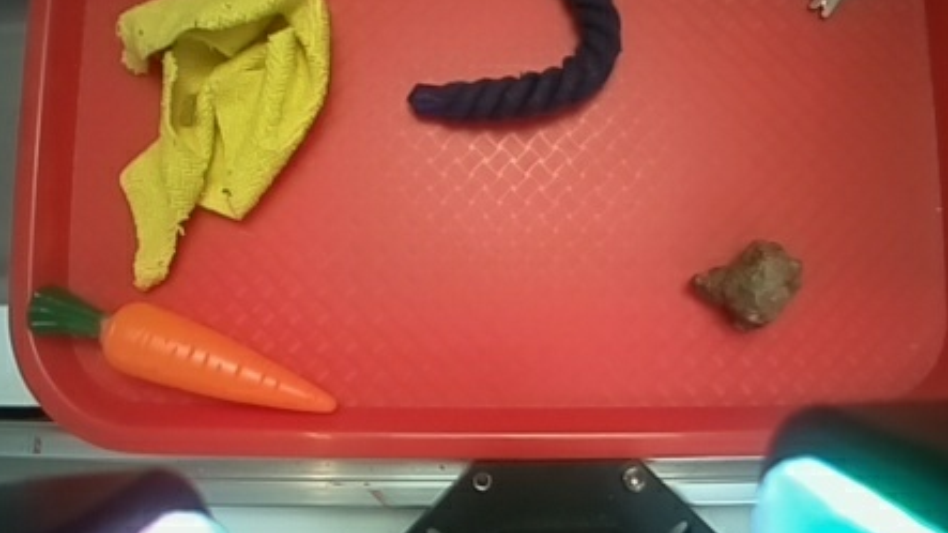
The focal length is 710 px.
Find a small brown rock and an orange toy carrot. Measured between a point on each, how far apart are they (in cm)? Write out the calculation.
Small brown rock: at (752, 281), depth ≈ 28.4 cm
Orange toy carrot: at (195, 356), depth ≈ 28.1 cm
Difference in the image plane ≈ 22.6 cm
Depth difference = 28.4 - 28.1 = 0.3 cm
Straight-line distance = sqrt(difference in the image plane^2 + depth difference^2) = sqrt(22.6^2 + 0.3^2) = 22.6 cm
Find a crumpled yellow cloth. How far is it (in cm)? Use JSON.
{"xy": [227, 103], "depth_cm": 29.7}
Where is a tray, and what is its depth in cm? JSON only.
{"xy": [495, 253], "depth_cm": 30.0}
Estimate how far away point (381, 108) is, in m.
0.306
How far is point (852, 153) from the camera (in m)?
0.306
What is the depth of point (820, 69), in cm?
30.9
